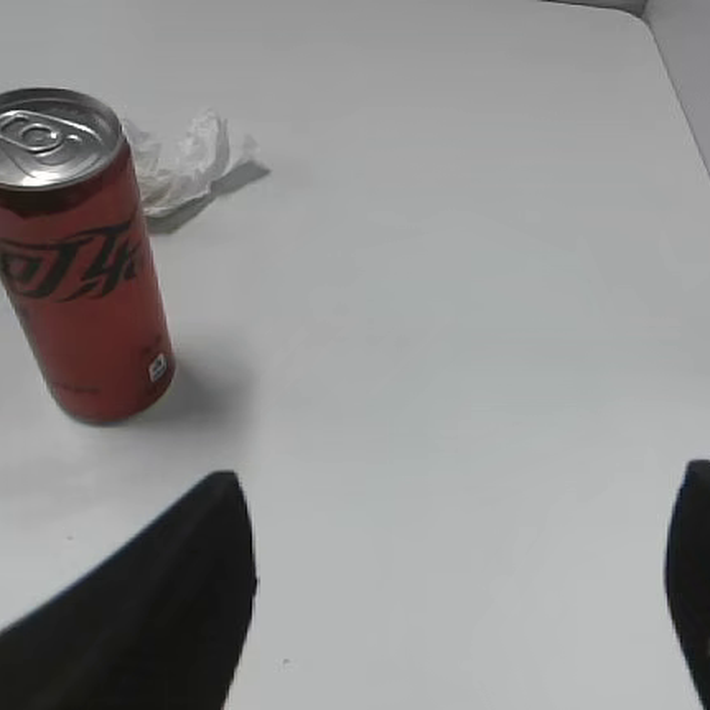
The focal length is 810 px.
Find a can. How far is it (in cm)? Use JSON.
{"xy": [45, 168], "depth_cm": 27.2}
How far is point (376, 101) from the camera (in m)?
0.542
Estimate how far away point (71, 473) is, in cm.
35.6
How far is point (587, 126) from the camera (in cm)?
56.2
